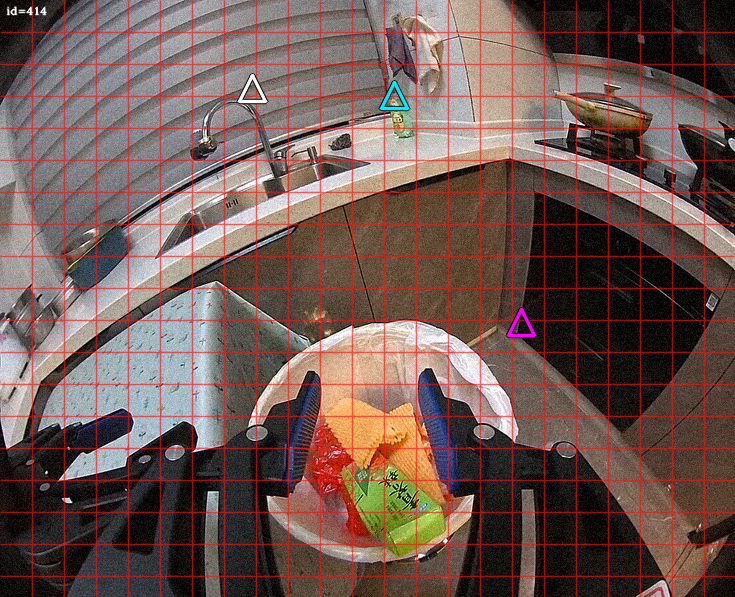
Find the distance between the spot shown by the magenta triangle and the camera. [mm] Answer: Approx. 976 millimetres.
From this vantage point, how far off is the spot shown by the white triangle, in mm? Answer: Approx. 758 millimetres.
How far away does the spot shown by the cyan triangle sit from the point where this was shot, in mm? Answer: Approx. 798 millimetres.
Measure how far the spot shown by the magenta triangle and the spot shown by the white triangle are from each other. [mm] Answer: Approx. 1355 millimetres.
